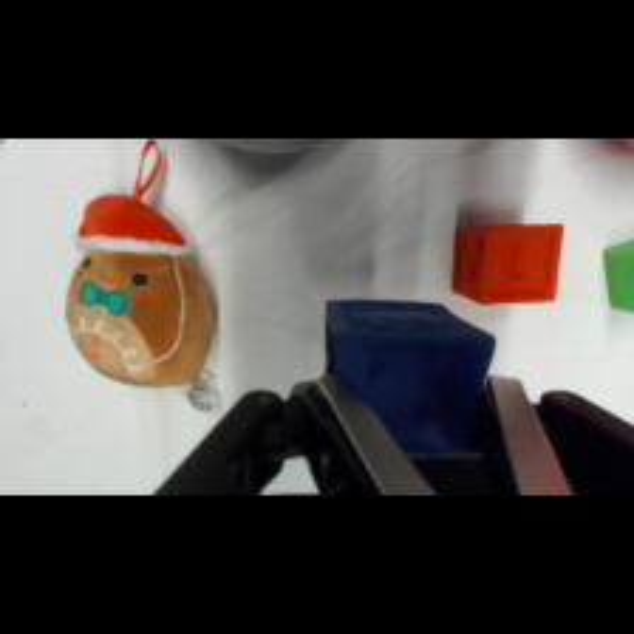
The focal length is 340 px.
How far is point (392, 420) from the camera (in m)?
0.12
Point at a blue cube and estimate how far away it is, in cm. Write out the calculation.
Pixel: (420, 369)
Endpoints: (336, 376), (483, 381)
Size in pixels = √((483 - 336)² + (381 - 376)²) = 147 px
Actual size ≈ 5.0 cm
Distance from the camera = focal length · actual size / size in pixels = 340 · 5.0 / 147 = 11.6 cm
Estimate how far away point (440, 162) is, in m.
0.27
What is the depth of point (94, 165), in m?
0.26
